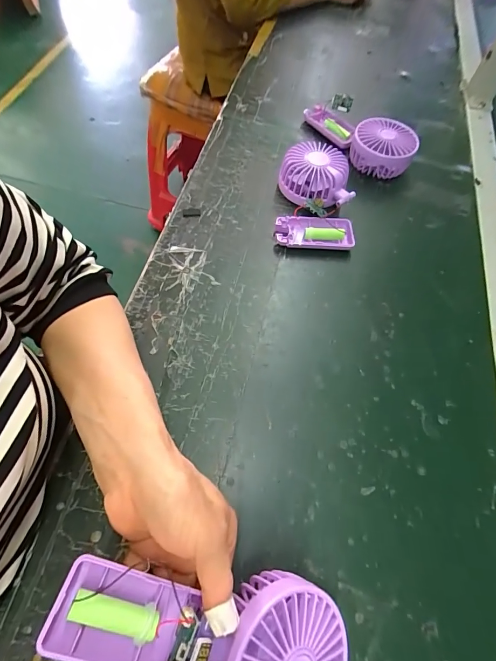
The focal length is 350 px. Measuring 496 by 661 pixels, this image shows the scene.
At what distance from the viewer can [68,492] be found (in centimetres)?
28.7

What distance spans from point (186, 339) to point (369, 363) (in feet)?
0.62

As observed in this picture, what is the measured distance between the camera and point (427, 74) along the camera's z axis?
668 mm

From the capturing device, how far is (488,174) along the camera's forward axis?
1.705 ft

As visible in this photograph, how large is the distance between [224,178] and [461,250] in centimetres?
32.9

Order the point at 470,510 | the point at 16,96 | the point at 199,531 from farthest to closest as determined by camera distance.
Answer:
the point at 16,96, the point at 470,510, the point at 199,531

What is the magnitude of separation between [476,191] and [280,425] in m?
0.46

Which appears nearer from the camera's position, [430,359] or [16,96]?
[430,359]

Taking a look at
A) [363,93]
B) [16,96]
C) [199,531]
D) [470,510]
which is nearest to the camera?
[199,531]

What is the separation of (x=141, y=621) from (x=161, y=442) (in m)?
0.09

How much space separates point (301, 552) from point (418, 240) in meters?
0.39

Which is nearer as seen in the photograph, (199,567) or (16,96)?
(199,567)

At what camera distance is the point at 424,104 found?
0.64 m

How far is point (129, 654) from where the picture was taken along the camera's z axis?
0.607ft

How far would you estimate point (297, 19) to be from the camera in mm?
723

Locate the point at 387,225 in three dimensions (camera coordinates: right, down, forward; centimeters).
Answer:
(18.2, -13.8, 45.3)

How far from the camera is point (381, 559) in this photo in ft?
0.91

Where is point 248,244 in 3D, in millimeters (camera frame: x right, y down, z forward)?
(0, -106, 425)

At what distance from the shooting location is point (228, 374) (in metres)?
0.34

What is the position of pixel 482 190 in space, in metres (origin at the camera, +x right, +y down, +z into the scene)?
(0.341, -0.203, 0.503)

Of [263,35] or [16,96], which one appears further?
[16,96]

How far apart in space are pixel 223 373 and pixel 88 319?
132 mm

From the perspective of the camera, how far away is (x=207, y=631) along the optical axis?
19.6 centimetres
